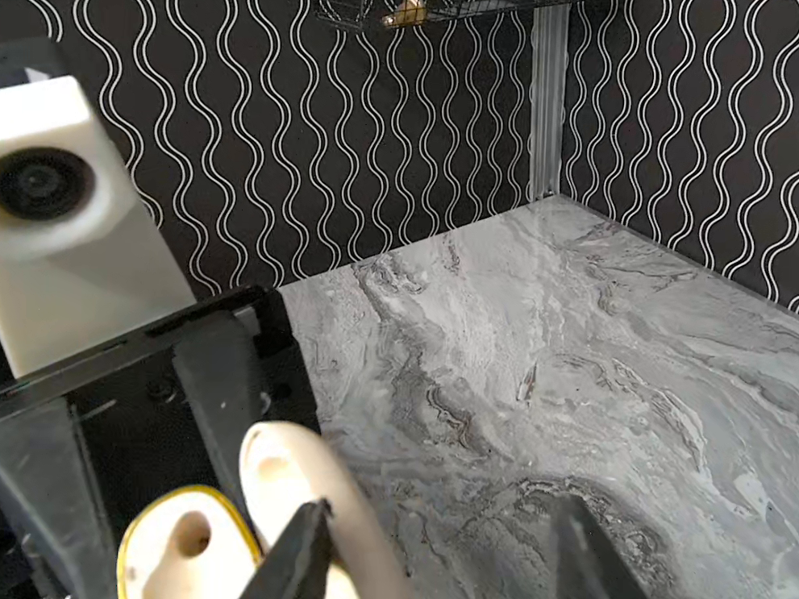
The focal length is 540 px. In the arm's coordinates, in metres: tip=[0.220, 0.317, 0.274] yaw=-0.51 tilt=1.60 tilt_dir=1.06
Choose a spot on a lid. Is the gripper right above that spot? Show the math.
Lid: pixel (356, 597)
Spot straight below the gripper: below the image
Error right in the image ≈ -0.012 m
Error up in the image ≈ -0.009 m, ignoring height (the point only appears above the landing spot because of the viewpoint)
Image right, in the arm's axes = (cos(yaw), sin(yaw)) = (cos(-0.51), sin(-0.51)) = (0.873, -0.488)
Image up, in the arm's axes = (-sin(yaw), cos(yaw)) = (0.488, 0.873)
Move = error right · image right + error up · image up = -0.012 · (0.873, -0.488) + (-0.009) · (0.488, 0.873) = (-0.015, -0.002) m
Goal = tip + move = (0.220, 0.317) + (-0.015, -0.002) = (0.205, 0.315) m
Length of the move = √((-0.015)² + (-0.002)²) = 0.015 m
Lined up (within 0.02 m)? 0.015 < 0.02, so yes
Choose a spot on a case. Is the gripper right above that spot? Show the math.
Case: pixel (185, 581)
Spot straight below the gripper: below the image
Error right in the image ≈ -0.044 m
Error up in the image ≈ -0.004 m
Image right, in the arm's axes = (cos(yaw), sin(yaw)) = (cos(-0.51), sin(-0.51)) = (0.873, -0.488)
Image up, in the arm's axes = (-sin(yaw), cos(yaw)) = (0.488, 0.873)
Move = error right · image right + error up · image up = -0.044 · (0.873, -0.488) + (-0.004) · (0.488, 0.873) = (-0.040, 0.018) m
Goal = tip + move = (0.220, 0.317) + (-0.040, 0.018) = (0.180, 0.335) m
Length of the move = √((-0.040)² + 0.018²) = 0.044 m
Lined up (within 0.02 m)? 0.044 ≥ 0.02, so no
